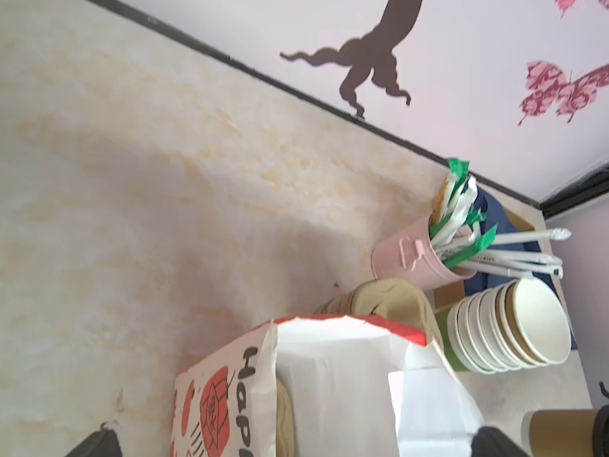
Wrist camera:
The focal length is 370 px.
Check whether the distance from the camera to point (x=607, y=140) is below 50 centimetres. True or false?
false
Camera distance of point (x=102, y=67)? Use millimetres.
466
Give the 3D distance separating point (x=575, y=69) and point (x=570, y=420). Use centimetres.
53.6
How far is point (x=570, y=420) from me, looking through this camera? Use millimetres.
425
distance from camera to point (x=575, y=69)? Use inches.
26.0
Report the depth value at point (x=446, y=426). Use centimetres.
21.7
